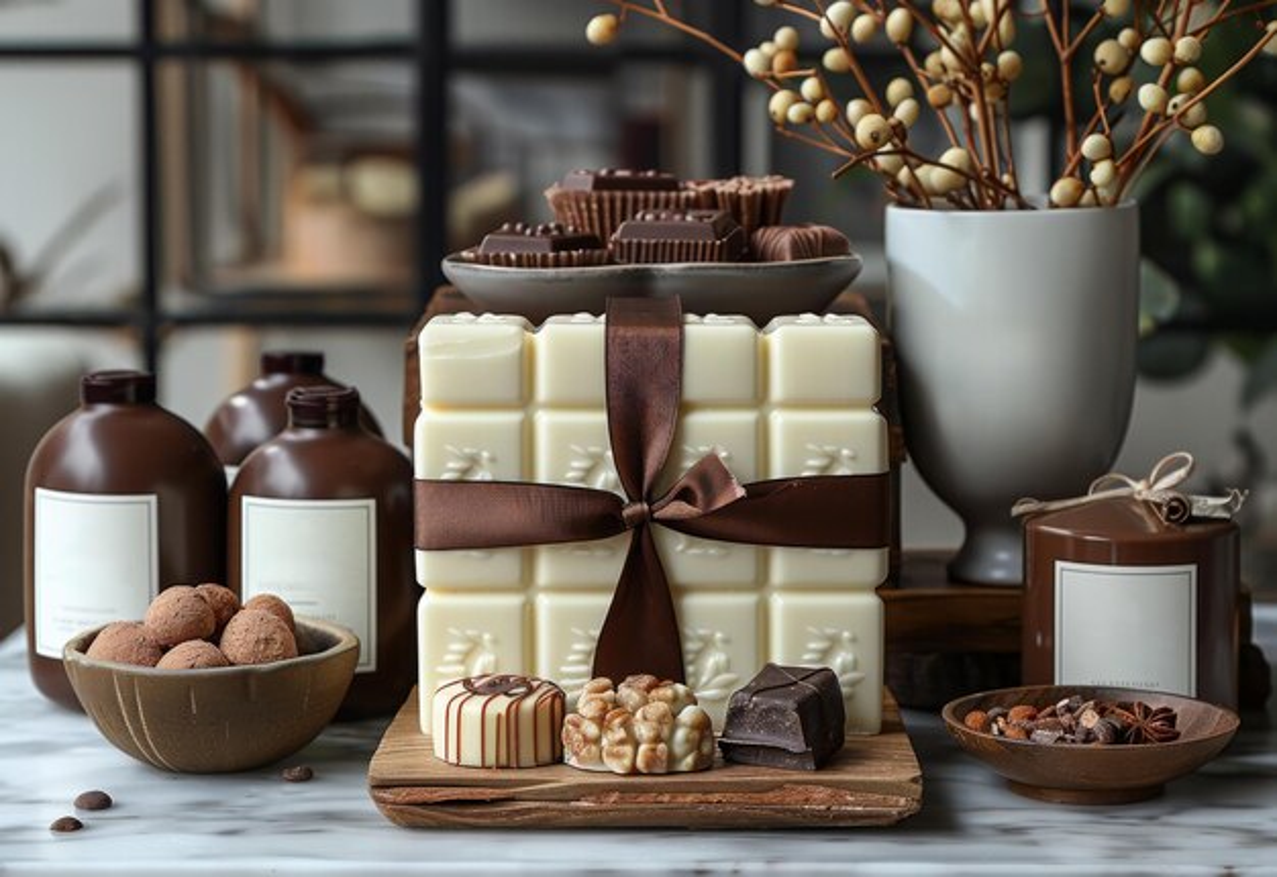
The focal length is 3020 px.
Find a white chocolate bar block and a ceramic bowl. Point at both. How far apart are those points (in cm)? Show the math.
White chocolate bar block: pixel (708, 580), depth ~ 101.0 cm
Ceramic bowl: pixel (659, 282), depth ~ 104.4 cm
Difference across the image ~ 10.3 cm
Depth difference = 104.4 - 101.0 = 3.4 cm
Distance = sqrt(difference across the image**2 + depth difference**2) = sqrt(10.3**2 + 3.4**2) = 10.8 cm
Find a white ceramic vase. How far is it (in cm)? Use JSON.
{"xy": [1010, 357], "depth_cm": 107.6}
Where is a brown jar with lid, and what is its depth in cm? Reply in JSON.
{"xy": [115, 519], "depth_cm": 106.4}
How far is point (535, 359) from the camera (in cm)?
99.7
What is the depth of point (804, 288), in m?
1.06
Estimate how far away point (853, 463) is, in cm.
100.3
